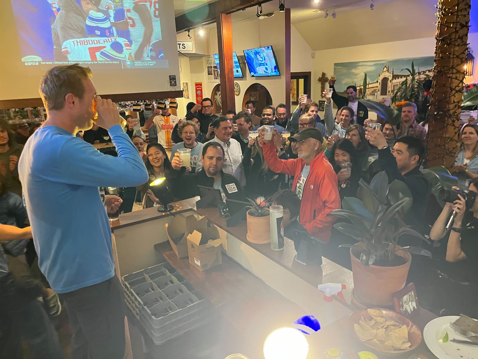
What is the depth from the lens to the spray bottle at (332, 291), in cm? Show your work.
Edges: (317, 287), (346, 288)
Real size across the line of sight: about 10.4 cm
Apparent size = sqrt((346 - 317)^2 + (288 - 287)^2) = 29 px
Focal length: about 320 px
Depth = focal length * real size / apparent size = 320 * 10.4 / 29 = 114.8 cm
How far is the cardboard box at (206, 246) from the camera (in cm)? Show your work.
Edges: (203, 217), (206, 269)
Real size across the line of sight: about 30.9 cm
Apparent size = sqrt((206 - 203)^2 + (269 - 217)^2) = 52 px
Depth = focal length * real size / apparent size = 320 * 30.9 / 52 = 190.2 cm
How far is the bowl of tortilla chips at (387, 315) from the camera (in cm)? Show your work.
Edges: (349, 317), (420, 342)
Real size across the line of sight: about 22.1 cm
Apparent size = sqrt((420 - 349)^2 + (342 - 317)^2) = 75 px
Depth = focal length * real size / apparent size = 320 * 22.1 / 75 = 94.3 cm
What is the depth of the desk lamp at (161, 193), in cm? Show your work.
Edges: (154, 179), (166, 205)
Real size across the line of sight: about 21.0 cm
Apparent size = sqrt((166 - 154)^2 + (205 - 179)^2) = 29 px
Depth = focal length * real size / apparent size = 320 * 21.0 / 29 = 231.7 cm
